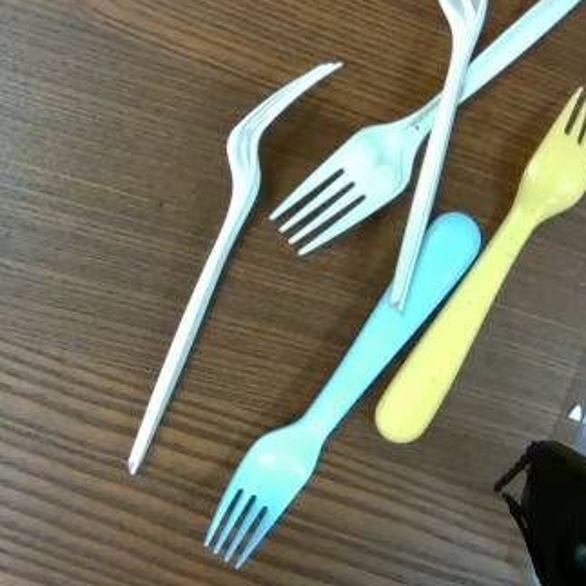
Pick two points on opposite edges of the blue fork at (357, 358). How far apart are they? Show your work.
Real size ≈ 15.9 cm
Edges: (214, 550), (465, 216)
Size in the image = √((465 − 214)² + (550 − 216)²) = 418 px
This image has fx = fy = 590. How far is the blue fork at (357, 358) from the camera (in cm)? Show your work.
Distance from the camera = focal length × real size ÷ size in the image = 590 × 15.9 ÷ 418 = 22.4 cm
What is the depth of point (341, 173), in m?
0.215
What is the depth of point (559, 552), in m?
0.085
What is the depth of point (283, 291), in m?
0.227
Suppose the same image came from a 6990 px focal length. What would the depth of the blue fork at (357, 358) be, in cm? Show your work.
Distance from the camera = focal length × real size ÷ size in the image = 6990 × 15.9 ÷ 418 = 265.9 cm
